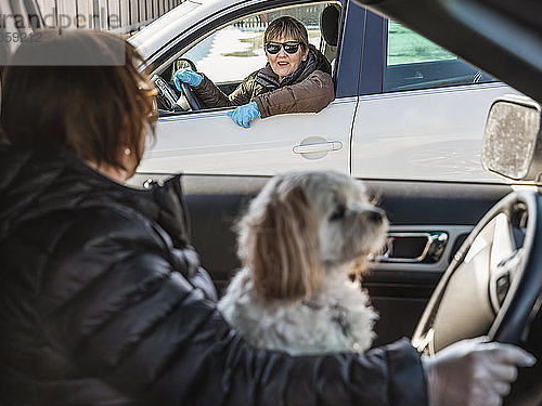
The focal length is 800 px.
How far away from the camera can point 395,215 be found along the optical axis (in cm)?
249

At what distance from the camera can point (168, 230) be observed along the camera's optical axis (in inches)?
54.7

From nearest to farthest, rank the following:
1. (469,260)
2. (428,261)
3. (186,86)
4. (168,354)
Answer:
(168,354) → (469,260) → (428,261) → (186,86)

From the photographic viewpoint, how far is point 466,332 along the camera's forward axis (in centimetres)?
154

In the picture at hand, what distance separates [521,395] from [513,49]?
1.87 feet

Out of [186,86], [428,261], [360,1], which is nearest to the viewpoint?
[360,1]

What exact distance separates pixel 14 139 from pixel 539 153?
1.06m

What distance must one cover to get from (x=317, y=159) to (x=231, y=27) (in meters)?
0.77

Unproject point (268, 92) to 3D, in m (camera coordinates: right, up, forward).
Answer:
(-0.01, 0.48, 3.48)

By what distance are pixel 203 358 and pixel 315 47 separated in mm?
2757

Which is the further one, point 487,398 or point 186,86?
point 186,86

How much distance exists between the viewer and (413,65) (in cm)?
331

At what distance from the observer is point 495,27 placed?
1.18 meters

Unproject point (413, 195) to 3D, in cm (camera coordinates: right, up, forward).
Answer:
(45, 2, 254)

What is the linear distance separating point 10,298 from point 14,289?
0.02m

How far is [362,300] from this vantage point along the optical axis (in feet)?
5.41

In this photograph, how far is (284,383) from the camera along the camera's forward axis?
1112 mm

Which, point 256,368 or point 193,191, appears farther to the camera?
point 193,191

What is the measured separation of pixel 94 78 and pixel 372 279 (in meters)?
1.37

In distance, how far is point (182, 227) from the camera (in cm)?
149

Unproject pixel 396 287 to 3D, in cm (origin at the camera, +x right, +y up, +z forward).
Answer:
(39, -26, 245)

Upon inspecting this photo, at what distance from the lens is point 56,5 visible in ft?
6.14

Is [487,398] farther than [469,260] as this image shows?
No
